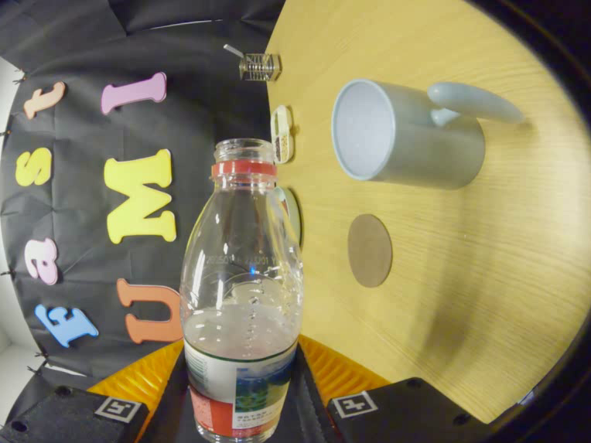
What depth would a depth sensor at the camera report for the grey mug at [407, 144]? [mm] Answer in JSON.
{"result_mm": 143}
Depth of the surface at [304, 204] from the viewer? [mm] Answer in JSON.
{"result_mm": 554}
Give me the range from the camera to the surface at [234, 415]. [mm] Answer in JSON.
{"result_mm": 87}
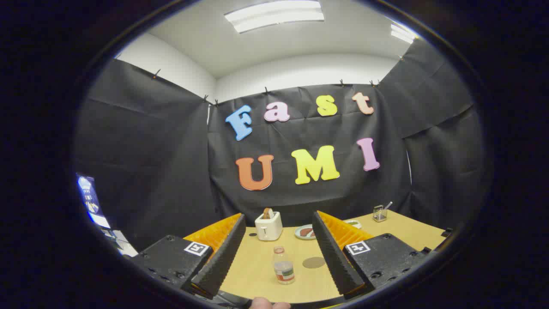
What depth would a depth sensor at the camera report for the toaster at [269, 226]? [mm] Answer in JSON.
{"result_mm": 711}
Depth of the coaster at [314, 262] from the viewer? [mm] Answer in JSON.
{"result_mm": 417}
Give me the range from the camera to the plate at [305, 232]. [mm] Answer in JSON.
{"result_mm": 739}
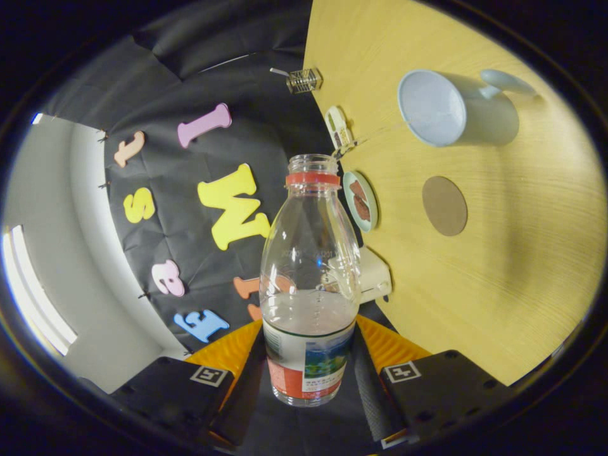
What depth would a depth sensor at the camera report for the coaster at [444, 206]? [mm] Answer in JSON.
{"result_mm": 266}
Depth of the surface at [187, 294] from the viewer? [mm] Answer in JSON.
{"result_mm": 994}
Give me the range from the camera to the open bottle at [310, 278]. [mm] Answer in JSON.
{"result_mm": 94}
